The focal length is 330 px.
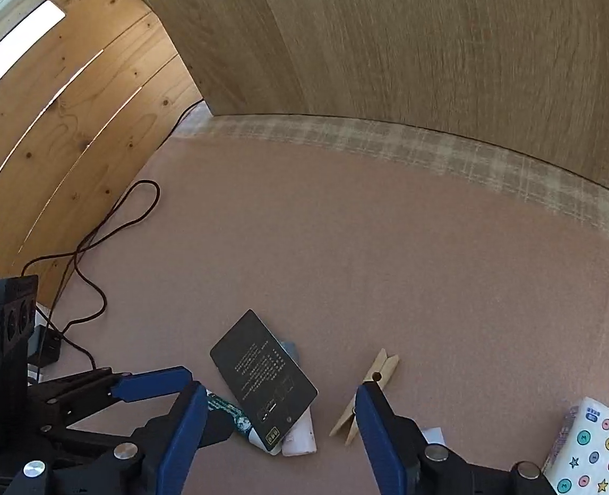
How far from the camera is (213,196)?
0.331 m

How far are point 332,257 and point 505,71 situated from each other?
19.8 centimetres

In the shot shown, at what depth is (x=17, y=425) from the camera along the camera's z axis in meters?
0.097

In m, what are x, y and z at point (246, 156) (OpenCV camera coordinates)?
(-0.061, -0.100, 0.345)

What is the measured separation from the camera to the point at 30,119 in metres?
0.294

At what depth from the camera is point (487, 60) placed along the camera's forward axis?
18.4 centimetres

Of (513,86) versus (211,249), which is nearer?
(513,86)

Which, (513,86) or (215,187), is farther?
(215,187)

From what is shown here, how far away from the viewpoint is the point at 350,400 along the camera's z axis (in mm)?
179

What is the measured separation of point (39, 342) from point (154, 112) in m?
0.366

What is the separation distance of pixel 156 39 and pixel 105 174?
0.230 meters

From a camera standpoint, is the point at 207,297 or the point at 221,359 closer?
the point at 221,359

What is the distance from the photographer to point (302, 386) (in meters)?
0.172

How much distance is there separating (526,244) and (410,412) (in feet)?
0.442

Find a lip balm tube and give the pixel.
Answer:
[233,416]

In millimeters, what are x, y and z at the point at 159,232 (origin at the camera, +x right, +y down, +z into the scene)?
(-159, -20, 339)

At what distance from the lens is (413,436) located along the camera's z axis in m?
0.076

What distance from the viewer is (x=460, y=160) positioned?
241mm
